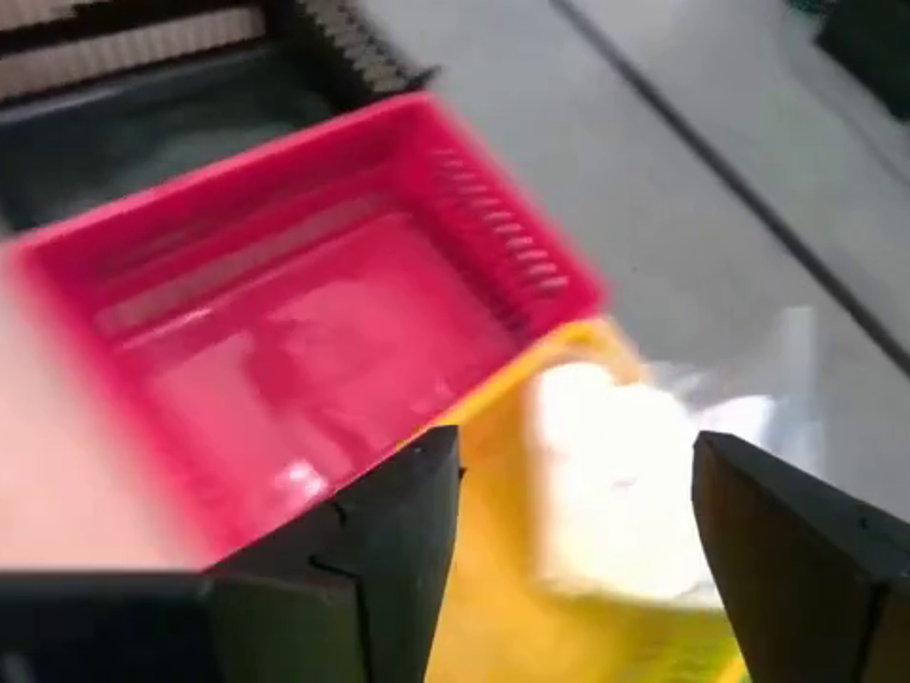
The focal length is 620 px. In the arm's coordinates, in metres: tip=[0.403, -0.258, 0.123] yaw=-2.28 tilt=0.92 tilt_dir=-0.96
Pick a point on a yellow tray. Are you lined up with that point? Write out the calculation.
Yellow tray: at (478, 608)
Where the gripper would land if it went straight down: (434, 572)
Gap right in the image ≈ 0.016 m
Gap up in the image ≈ -0.011 m
Image right, in the arm's axes = (cos(yaw), sin(yaw)) = (cos(-2.28), sin(-2.28)) = (-0.651, -0.759)
Image up, in the arm's axes = (-sin(yaw), cos(yaw)) = (0.759, -0.651)
Move = gap right × image right + gap up × image up = 0.016 × (-0.651, -0.759) + (-0.011) × (0.759, -0.651) = (-0.019, -0.005) m
Target = tip + move = (0.403, -0.258) + (-0.019, -0.005) = (0.384, -0.263) m
Distance to move = √((-0.019)² + (-0.005)²) = 0.01965 m
Lined up (within 0.02 m)? 0.01965 < 0.02, so yes
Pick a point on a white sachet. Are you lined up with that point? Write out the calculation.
White sachet: at (617, 473)
Where the gripper would land if it went straight down: (434, 572)
Gap right in the image ≈ 0.040 m
Gap up in the image ≈ 0.020 m
Image right, in the arm's axes = (cos(yaw), sin(yaw)) = (cos(-2.28), sin(-2.28)) = (-0.651, -0.759)
Image up, in the arm's axes = (-sin(yaw), cos(yaw)) = (0.759, -0.651)
Move = gap right × image right + gap up × image up = 0.040 × (-0.651, -0.759) + 0.020 × (0.759, -0.651) = (-0.011, -0.043) m
Target = tip + move = (0.403, -0.258) + (-0.011, -0.043) = (0.392, -0.301) m
Distance to move = √((-0.011)² + (-0.043)²) = 0.044 m
Lined up (within 0.02 m)? 0.044 ≥ 0.02, so no
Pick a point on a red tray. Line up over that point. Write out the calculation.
Red tray: at (291, 302)
Where the gripper would land if it went straight down: (434, 572)
Gap right in the image ≈ -0.066 m
Gap up in the image ≈ 0.098 m
Image right, in the arm's axes = (cos(yaw), sin(yaw)) = (cos(-2.28), sin(-2.28)) = (-0.651, -0.759)
Image up, in the arm's axes = (-sin(yaw), cos(yaw)) = (0.759, -0.651)
Move = gap right × image right + gap up × image up = -0.066 × (-0.651, -0.759) + 0.098 × (0.759, -0.651) = (0.117, -0.014) m
Target = tip + move = (0.403, -0.258) + (0.117, -0.014) = (0.520, -0.272) m
Distance to move = √(0.117² + (-0.014)²) = 0.118 m
Lined up already (within 0.02 m)? 0.118 ≥ 0.02, so no
